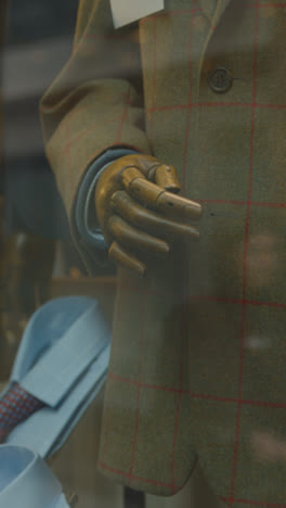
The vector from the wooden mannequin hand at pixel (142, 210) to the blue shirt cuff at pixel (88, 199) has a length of 84 millimetres.
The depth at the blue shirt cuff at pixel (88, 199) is 737 millimetres.
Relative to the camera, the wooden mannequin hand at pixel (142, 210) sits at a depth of 672 millimetres.
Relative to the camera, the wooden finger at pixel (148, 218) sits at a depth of 669 millimetres.
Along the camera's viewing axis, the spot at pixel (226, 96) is 697 millimetres out.
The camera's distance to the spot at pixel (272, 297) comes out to 701 millimetres.
